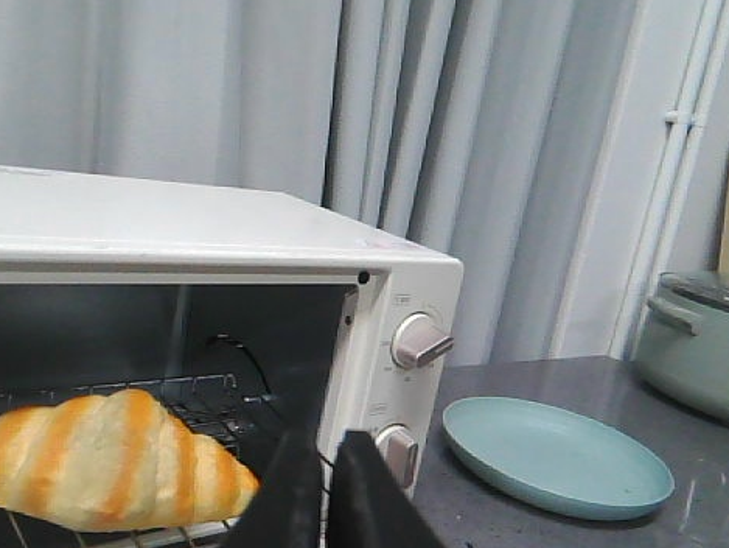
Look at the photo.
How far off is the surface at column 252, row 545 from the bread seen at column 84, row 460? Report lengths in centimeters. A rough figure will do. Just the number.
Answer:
28
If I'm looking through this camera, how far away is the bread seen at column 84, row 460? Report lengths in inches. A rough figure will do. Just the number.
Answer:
13
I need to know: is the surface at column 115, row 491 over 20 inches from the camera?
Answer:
No.
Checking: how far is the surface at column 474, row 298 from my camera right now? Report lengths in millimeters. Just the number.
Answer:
897
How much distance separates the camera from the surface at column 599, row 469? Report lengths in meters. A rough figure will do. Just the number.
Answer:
0.68
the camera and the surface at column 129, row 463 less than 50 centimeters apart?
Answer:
Yes.
